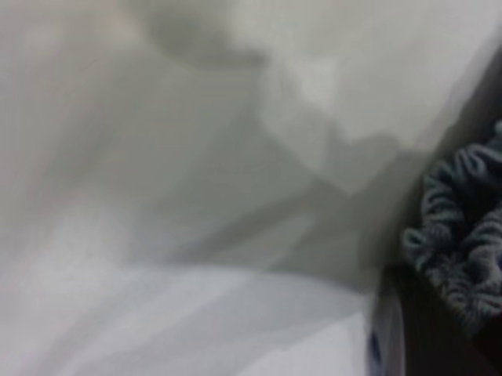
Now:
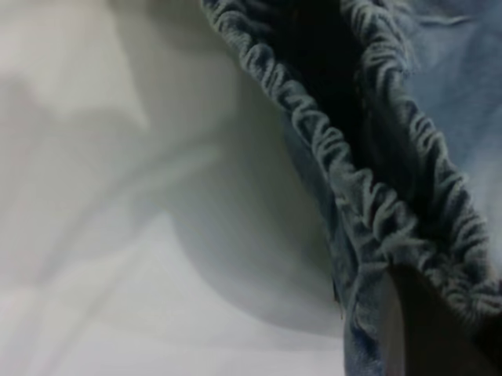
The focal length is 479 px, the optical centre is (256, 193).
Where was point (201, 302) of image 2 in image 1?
out of view
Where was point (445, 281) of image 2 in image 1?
on the gripper
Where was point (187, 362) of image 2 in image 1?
out of view
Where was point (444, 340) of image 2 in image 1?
on the gripper
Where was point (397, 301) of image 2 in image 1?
on the gripper
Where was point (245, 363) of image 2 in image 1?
out of view
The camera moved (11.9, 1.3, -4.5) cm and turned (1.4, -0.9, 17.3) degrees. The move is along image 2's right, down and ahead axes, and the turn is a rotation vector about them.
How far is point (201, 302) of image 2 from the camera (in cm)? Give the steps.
In image 1: out of view, so can't triangulate
Depth by eye ≈ 26.1 cm
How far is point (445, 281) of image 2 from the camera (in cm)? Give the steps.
In image 1: it moves with the camera, so can't triangulate
Depth by eye ≈ 11.8 cm
